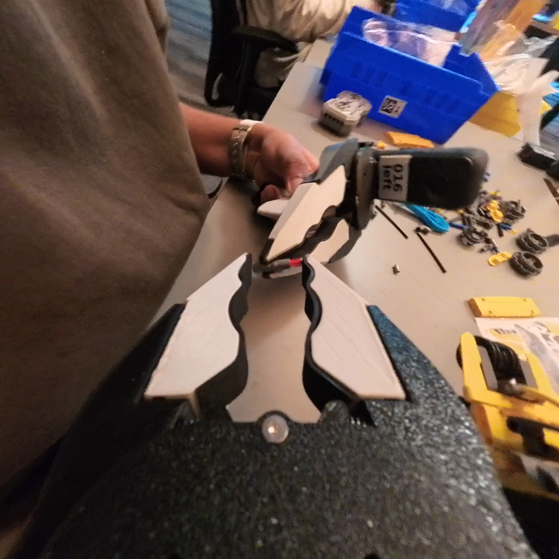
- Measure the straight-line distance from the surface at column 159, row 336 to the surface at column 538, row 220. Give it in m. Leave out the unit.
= 0.60
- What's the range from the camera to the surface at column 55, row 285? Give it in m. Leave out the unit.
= 0.12
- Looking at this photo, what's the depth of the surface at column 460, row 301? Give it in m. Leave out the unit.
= 0.28
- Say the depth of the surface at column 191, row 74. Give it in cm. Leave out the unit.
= 185
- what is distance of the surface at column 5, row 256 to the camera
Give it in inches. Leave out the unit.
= 4
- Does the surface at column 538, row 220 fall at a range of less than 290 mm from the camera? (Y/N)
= N.
